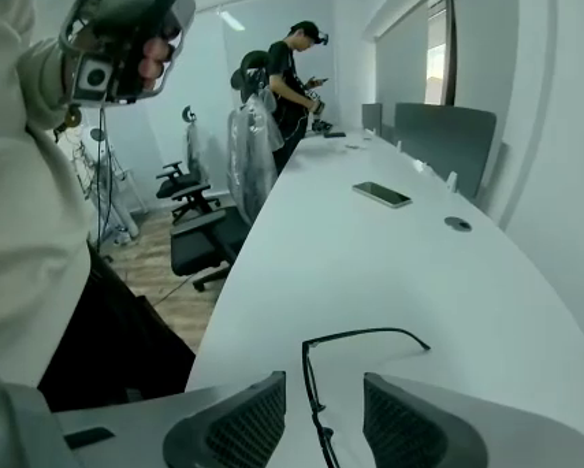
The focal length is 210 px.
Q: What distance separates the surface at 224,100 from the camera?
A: 1.986 m
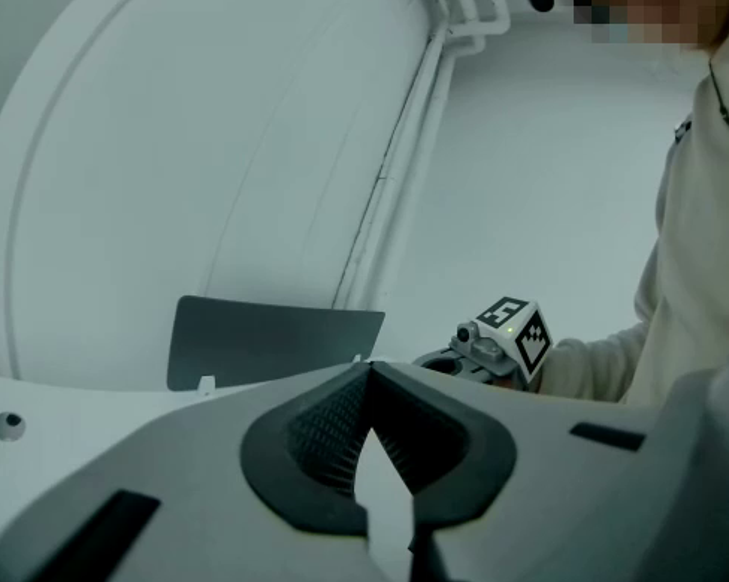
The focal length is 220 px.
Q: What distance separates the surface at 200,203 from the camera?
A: 0.436 m
